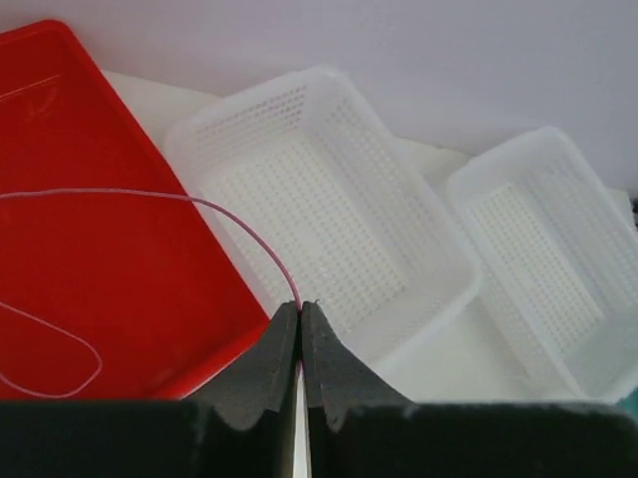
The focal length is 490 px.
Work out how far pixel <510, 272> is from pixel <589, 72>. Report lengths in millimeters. It comes to 293 mm.
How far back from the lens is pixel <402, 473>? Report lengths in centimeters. 3 cm, roughly.
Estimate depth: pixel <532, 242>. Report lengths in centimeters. Approximately 79 cm.
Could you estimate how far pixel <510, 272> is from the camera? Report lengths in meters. Close to 0.75 m.
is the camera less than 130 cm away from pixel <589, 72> Yes
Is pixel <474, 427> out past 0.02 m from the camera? Yes
